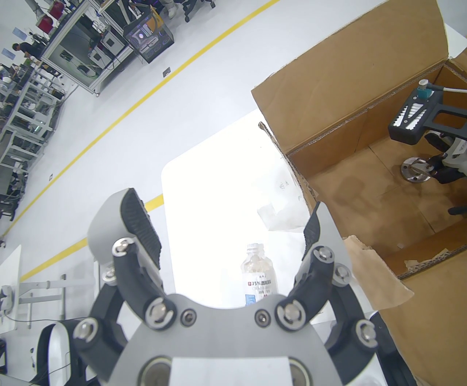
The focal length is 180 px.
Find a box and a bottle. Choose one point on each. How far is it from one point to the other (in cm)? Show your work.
Box: pixel (328, 108), depth ≈ 27.3 cm
Bottle: pixel (258, 275), depth ≈ 42.6 cm
Offset in the image plane ≈ 34.9 cm
Depth offset = 42.6 − 27.3 = 15.3 cm
Straight-line distance = √(offset in the image plane² + depth offset²) = √(34.9² + 15.3²) = 38.1 cm
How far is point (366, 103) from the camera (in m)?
0.266
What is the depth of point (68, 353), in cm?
113.9
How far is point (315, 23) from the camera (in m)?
1.330
